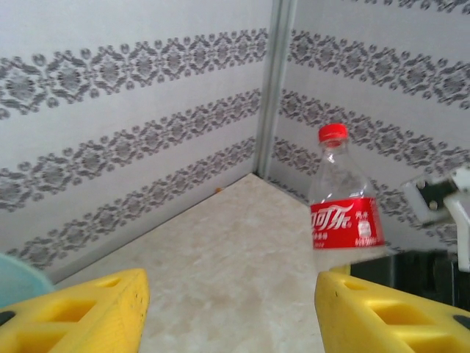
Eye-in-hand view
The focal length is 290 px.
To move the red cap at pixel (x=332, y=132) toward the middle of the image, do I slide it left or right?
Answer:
left
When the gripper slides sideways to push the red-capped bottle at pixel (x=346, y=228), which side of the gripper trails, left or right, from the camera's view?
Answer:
left
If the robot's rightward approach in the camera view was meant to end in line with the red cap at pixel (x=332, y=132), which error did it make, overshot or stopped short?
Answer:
stopped short
